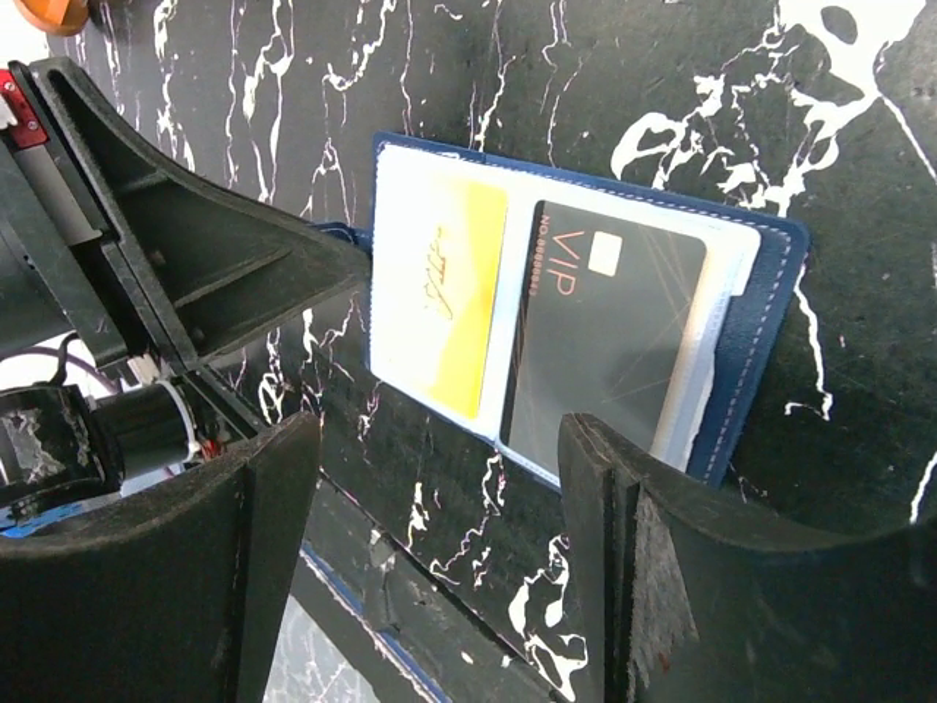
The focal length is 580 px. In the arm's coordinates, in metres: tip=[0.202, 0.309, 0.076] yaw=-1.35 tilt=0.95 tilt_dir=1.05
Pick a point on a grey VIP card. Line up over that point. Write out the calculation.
Grey VIP card: at (609, 289)
Where the gripper would land: (562, 374)
Error right in the image ≈ 0.015 m
Error up in the image ≈ 0.030 m
Image right, in the arm's axes = (cos(yaw), sin(yaw)) = (cos(-1.35), sin(-1.35)) = (0.219, -0.976)
Image up, in the arm's axes = (-sin(yaw), cos(yaw)) = (0.976, 0.219)
Move = error right × image right + error up × image up = 0.015 × (0.219, -0.976) + 0.030 × (0.976, 0.219) = (0.033, -0.008) m
Goal = tip + move = (0.202, 0.309) + (0.033, -0.008) = (0.235, 0.301) m
Length of the move = √(0.033² + (-0.008)²) = 0.034 m
Lined up before moving (within 0.02 m)? 0.034 ≥ 0.02, so no
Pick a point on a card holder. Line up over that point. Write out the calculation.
Card holder: at (747, 333)
Where the gripper would land: (562, 374)
Error right in the image ≈ 0.053 m
Error up in the image ≈ 0.023 m
Image right, in the arm's axes = (cos(yaw), sin(yaw)) = (cos(-1.35), sin(-1.35)) = (0.219, -0.976)
Image up, in the arm's axes = (-sin(yaw), cos(yaw)) = (0.976, 0.219)
Move = error right × image right + error up × image up = 0.053 × (0.219, -0.976) + 0.023 × (0.976, 0.219) = (0.034, -0.047) m
Goal = tip + move = (0.202, 0.309) + (0.034, -0.047) = (0.236, 0.262) m
Length of the move = √(0.034² + (-0.047)²) = 0.058 m
Lined up before moving (within 0.02 m)? 0.058 ≥ 0.02, so no
